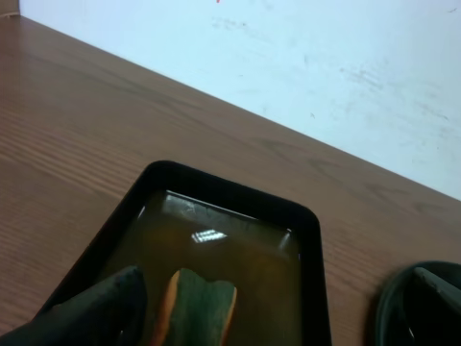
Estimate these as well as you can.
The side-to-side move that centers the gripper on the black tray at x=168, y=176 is 11.3cm to the left.
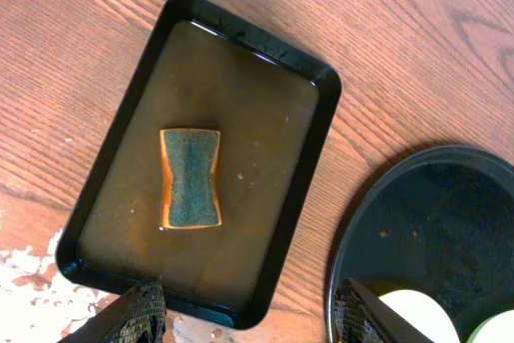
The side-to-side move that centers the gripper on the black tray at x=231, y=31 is 1.9cm to the left.
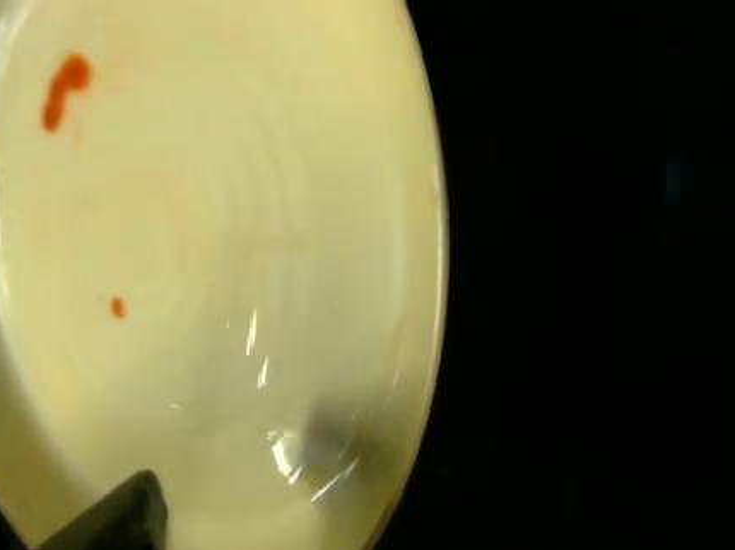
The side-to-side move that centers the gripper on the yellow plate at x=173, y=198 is 3.8cm to the left.
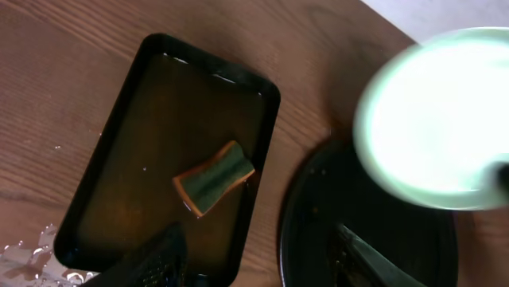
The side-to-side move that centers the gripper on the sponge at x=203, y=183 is 6.4cm to the left.
